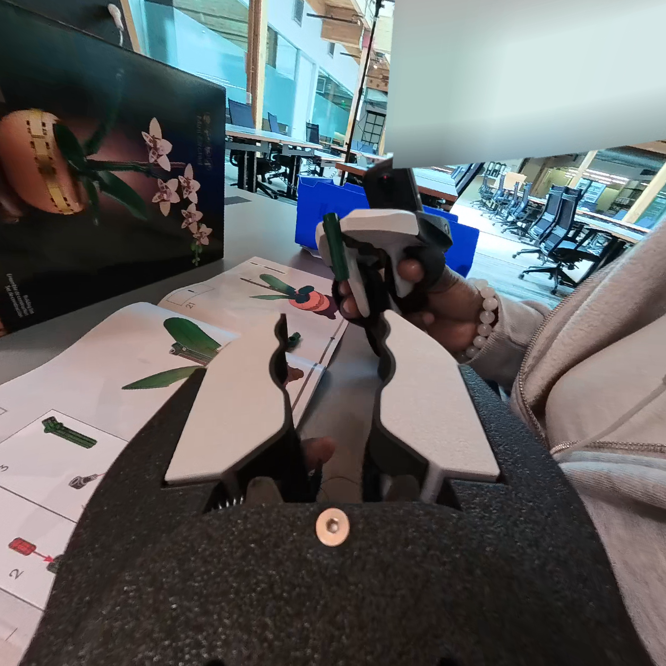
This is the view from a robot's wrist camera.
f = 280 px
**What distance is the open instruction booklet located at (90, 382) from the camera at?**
roughly 18.8 centimetres

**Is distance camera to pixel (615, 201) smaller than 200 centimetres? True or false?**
false

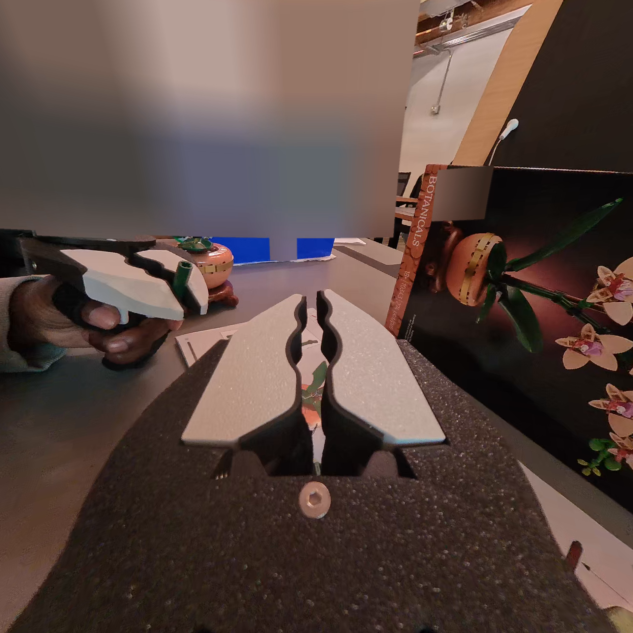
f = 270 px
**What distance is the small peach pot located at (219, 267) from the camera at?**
roughly 31.3 centimetres

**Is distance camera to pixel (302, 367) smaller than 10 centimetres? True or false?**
false

